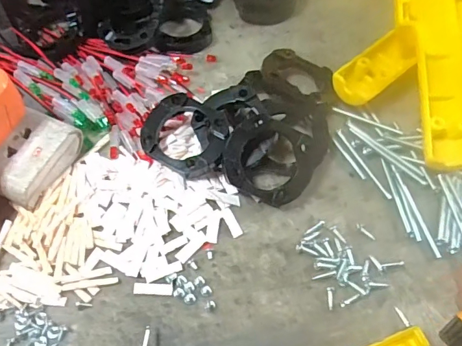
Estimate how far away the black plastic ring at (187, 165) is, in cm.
28.6
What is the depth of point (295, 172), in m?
0.27
